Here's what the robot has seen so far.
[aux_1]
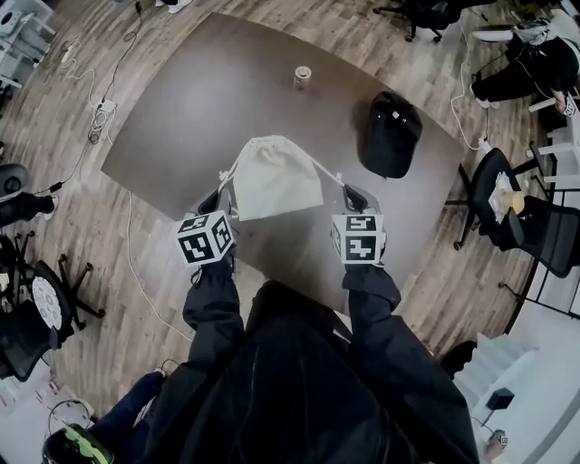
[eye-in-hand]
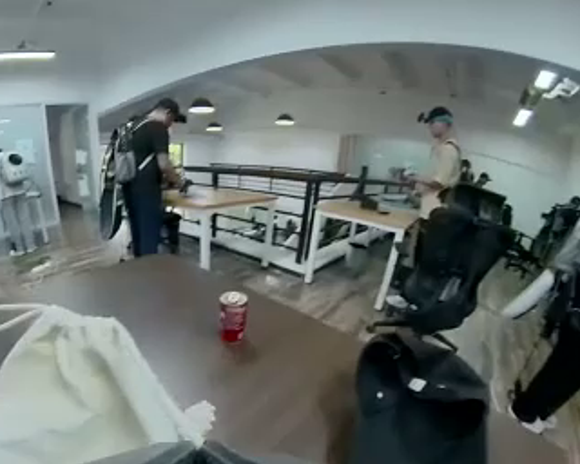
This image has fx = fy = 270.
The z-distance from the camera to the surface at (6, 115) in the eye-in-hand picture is 3.03 m.
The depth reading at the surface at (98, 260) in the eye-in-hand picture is 2.54 m.
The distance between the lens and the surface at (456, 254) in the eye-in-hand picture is 1.52 m.
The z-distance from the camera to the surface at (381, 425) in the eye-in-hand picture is 0.33 m.
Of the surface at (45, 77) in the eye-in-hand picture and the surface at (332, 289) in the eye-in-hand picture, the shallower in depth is the surface at (332, 289) in the eye-in-hand picture.
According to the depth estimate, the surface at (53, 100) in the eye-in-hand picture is 3.65 m from the camera.
